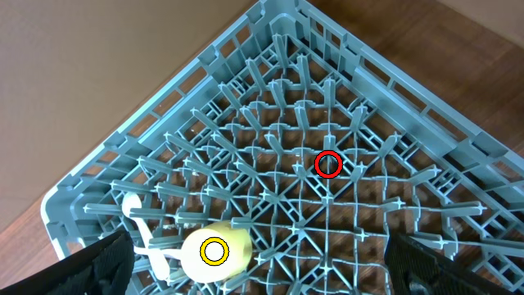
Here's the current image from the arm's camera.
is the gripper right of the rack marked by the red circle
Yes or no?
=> no
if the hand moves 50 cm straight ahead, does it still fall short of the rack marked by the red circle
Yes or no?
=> no
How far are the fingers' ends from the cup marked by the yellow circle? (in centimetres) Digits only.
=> 22.1
